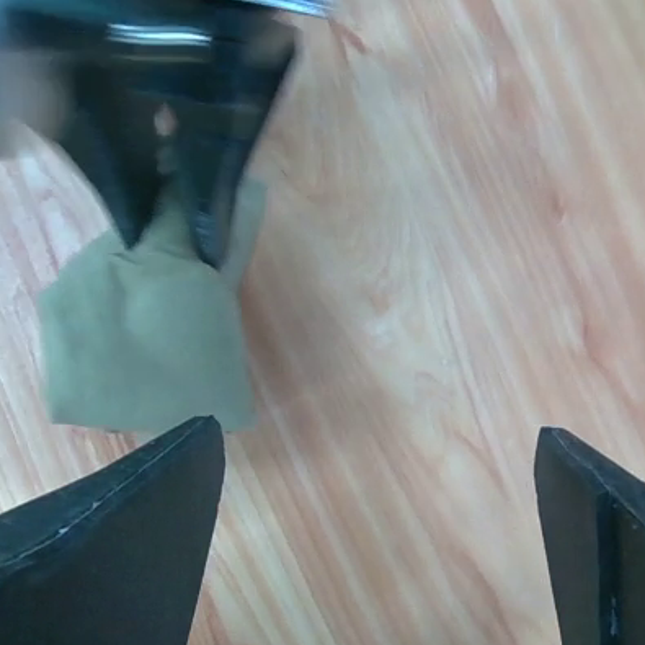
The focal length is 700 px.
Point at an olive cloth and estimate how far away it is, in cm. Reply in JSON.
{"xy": [144, 355], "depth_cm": 20.2}
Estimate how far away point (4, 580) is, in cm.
7.2
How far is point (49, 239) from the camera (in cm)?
24.4
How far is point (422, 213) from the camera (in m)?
0.282
